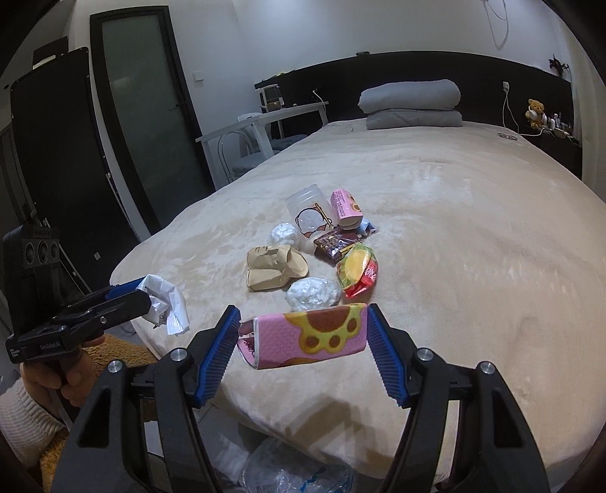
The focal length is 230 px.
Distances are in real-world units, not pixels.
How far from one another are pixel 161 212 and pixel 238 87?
4.488 feet

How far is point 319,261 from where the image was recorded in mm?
340

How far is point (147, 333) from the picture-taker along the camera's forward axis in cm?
32.3

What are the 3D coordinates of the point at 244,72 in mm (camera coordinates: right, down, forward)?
(-548, -1759, 1743)

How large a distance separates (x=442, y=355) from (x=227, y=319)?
0.205m

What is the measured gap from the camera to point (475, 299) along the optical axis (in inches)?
8.44

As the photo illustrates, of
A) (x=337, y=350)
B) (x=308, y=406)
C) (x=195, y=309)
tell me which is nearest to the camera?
(x=337, y=350)

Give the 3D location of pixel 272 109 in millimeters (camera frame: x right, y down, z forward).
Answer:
(-199, -1035, 1463)

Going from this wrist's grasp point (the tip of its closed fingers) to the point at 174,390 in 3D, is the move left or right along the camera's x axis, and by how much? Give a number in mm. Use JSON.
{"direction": "left", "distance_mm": 41}

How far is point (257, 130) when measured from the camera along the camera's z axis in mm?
1156

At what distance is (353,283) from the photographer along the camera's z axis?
25.9 cm

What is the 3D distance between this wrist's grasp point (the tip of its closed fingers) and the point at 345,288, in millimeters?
144

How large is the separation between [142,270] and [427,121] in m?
1.552

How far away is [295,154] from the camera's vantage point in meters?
1.010

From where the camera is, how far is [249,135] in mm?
1813

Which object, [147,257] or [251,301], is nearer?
[251,301]

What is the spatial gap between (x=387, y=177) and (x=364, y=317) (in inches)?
19.25

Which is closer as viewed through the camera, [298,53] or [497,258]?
[497,258]

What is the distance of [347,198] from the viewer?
1.120ft

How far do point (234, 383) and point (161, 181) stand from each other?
154.5 centimetres

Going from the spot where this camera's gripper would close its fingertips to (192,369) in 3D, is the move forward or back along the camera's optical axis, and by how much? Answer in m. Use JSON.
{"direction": "back", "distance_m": 0.058}

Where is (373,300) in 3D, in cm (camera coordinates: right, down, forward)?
(8.7, 5.8, 26.1)

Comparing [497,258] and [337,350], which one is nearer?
[337,350]

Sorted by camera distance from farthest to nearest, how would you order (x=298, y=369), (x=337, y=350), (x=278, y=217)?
(x=278, y=217)
(x=298, y=369)
(x=337, y=350)

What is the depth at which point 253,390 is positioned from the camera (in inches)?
8.57

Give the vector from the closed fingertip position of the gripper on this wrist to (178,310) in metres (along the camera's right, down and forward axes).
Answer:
(-0.093, 0.008, 0.027)

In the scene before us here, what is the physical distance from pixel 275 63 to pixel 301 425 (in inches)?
99.60
